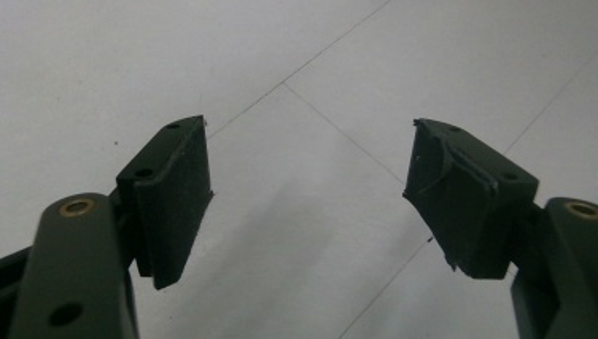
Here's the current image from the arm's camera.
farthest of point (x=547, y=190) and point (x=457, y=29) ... point (x=457, y=29)
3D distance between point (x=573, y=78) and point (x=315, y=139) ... 4.8 inches
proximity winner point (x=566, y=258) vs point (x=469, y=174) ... point (x=566, y=258)
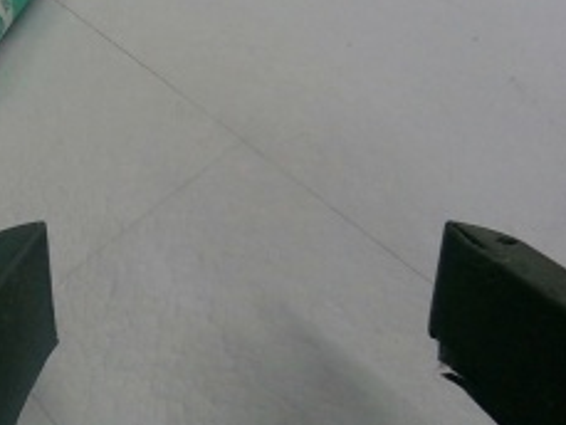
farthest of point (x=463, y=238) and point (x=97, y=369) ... point (x=97, y=369)
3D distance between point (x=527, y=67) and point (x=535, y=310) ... 5.9 inches
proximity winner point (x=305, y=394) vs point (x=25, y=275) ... point (x=25, y=275)
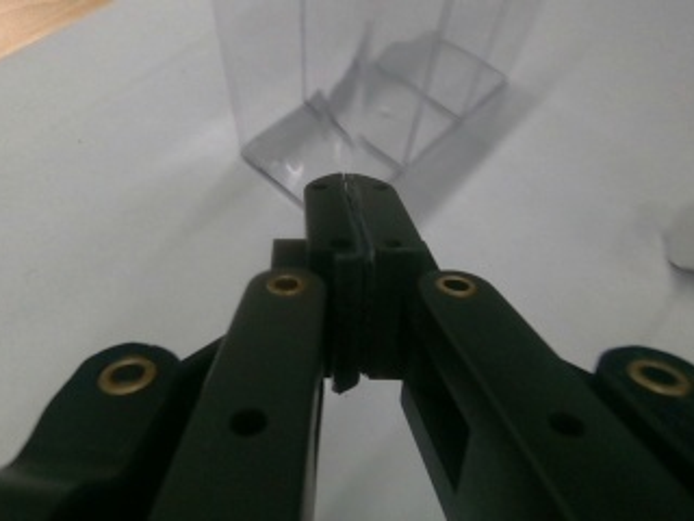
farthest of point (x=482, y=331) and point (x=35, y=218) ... point (x=35, y=218)
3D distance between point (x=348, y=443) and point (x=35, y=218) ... 5.8 inches
